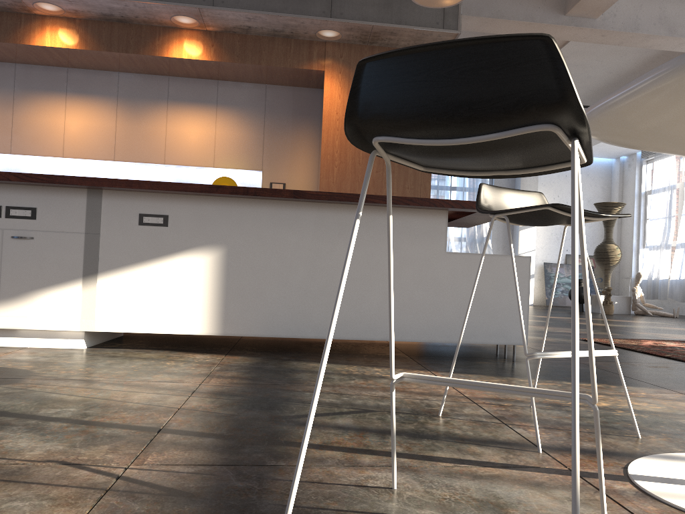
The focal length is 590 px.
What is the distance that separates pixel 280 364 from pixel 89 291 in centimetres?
119

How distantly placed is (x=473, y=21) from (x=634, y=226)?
1021 centimetres

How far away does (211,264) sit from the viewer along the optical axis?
3.43m

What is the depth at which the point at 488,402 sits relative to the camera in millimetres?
2367

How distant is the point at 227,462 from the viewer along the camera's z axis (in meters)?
1.47

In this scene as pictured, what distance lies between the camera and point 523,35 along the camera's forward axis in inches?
32.9

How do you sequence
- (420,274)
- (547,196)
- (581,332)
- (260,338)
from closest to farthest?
(420,274), (260,338), (581,332), (547,196)

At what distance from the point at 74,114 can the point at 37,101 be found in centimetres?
36

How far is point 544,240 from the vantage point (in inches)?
615

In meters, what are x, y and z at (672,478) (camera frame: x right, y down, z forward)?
(0.76, 0.52, 1.48)

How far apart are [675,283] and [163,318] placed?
12368 millimetres

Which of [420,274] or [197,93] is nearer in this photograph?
[420,274]

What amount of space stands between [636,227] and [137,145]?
41.9ft

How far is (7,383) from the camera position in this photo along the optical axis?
7.58ft

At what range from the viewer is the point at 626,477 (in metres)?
1.49

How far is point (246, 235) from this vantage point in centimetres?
345

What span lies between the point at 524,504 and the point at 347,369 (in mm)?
1859

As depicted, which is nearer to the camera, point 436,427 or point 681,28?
point 436,427

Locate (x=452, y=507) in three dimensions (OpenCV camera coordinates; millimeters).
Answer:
(178, 497, 1239)

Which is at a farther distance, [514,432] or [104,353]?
[104,353]

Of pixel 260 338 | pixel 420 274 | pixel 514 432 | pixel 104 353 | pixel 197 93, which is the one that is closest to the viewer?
pixel 514 432

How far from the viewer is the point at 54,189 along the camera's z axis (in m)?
3.32

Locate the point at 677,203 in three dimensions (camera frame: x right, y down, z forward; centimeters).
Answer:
(712, -154, 1363)
